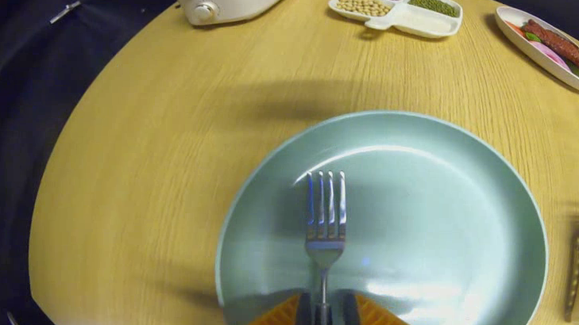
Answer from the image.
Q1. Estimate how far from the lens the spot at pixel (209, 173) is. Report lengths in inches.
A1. approximately 7.7 in

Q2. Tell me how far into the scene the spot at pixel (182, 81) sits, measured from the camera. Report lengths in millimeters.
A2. approximately 263 mm

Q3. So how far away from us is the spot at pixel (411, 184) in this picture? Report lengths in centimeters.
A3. approximately 15.4 cm

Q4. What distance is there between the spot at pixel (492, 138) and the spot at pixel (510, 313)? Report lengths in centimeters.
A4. approximately 15.5 cm

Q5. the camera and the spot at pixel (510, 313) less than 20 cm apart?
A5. yes

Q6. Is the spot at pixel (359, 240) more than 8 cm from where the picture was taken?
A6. yes

